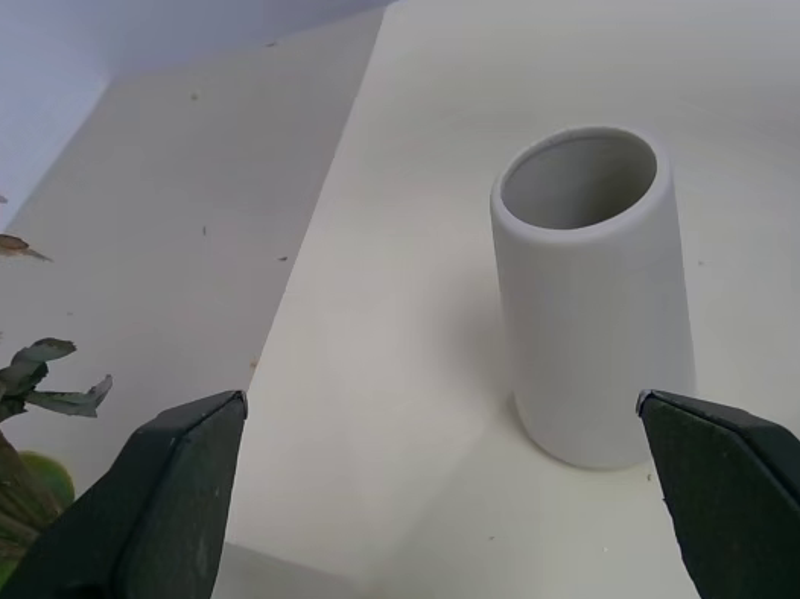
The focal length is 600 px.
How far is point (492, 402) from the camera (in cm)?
32.1
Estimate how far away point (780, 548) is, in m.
0.07
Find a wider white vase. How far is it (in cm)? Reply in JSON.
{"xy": [593, 289], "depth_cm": 19.0}
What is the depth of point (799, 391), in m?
0.27
